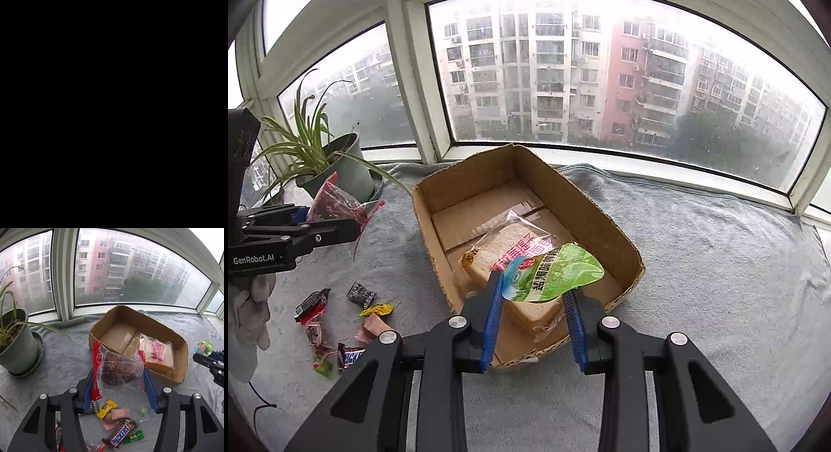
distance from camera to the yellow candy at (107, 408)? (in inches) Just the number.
7
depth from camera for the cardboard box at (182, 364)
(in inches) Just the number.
9
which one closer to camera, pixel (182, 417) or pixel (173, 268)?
pixel (182, 417)
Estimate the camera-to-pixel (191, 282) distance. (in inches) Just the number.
15
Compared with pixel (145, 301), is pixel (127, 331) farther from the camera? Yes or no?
no
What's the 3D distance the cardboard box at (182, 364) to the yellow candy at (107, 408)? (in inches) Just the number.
9
